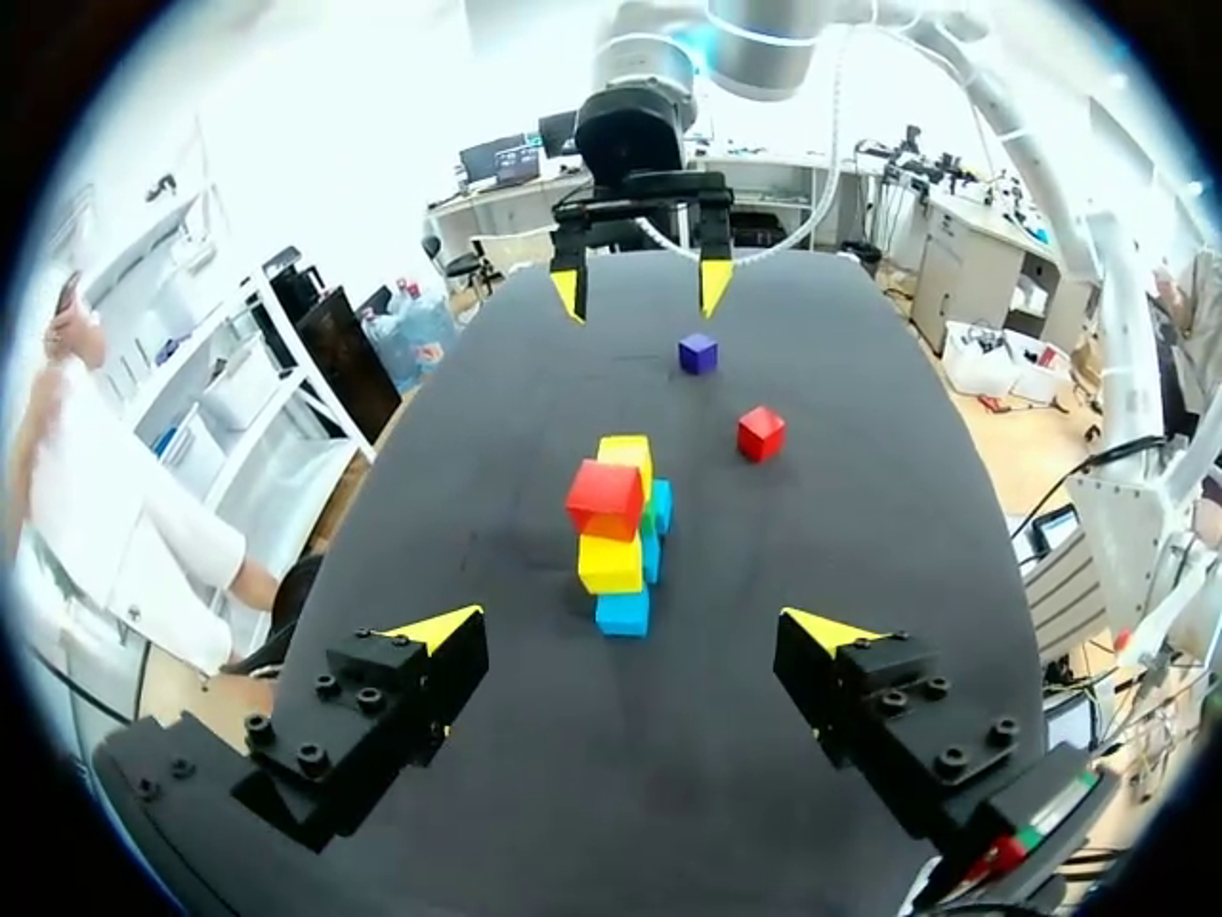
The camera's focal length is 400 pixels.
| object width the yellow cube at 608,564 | 0.033 m |
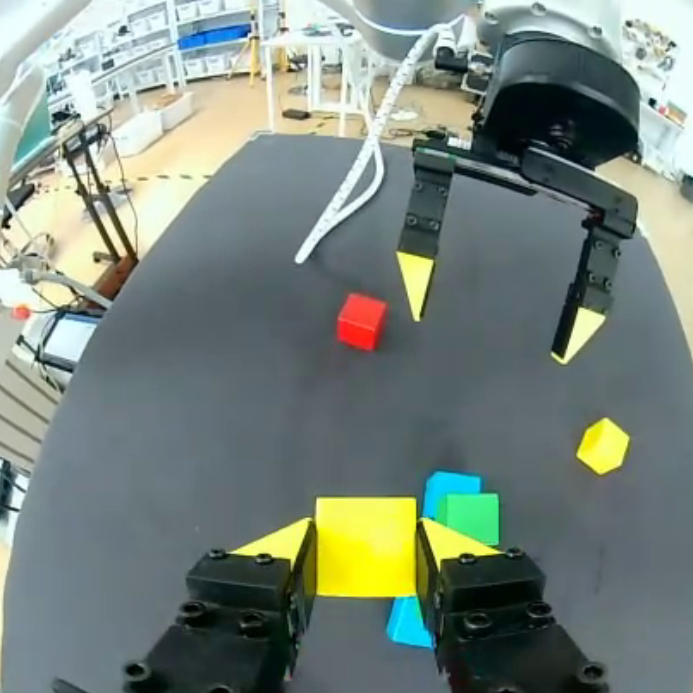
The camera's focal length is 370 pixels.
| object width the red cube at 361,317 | 0.033 m |
